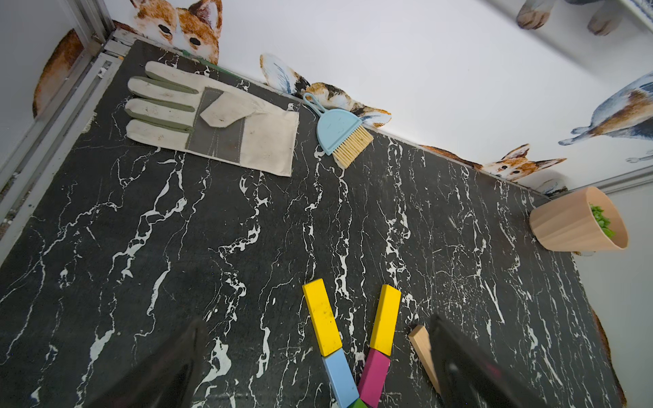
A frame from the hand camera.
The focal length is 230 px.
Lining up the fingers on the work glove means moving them 194 millimetres to the left and 36 millimetres up.
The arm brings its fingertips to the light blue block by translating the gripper 29 millimetres to the right, 245 millimetres down and 105 millimetres forward.
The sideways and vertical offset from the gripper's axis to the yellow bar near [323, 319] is 5 millimetres to the right and 195 millimetres down.
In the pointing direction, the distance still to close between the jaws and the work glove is 308 millimetres.
